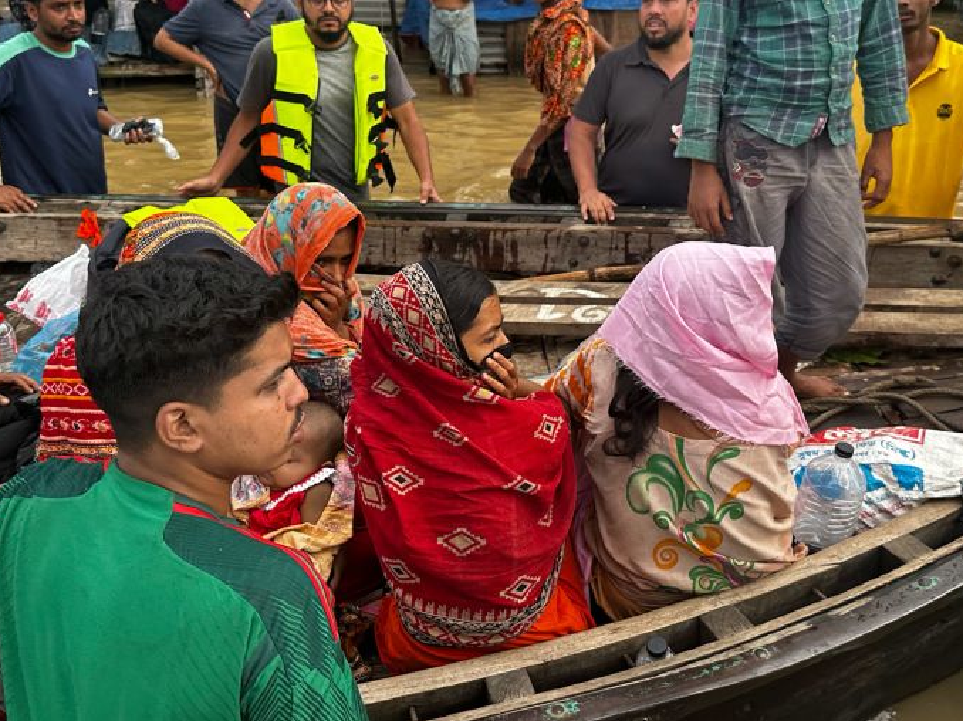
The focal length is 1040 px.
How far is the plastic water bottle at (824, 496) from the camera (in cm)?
277.9
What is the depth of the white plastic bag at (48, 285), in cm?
341.2
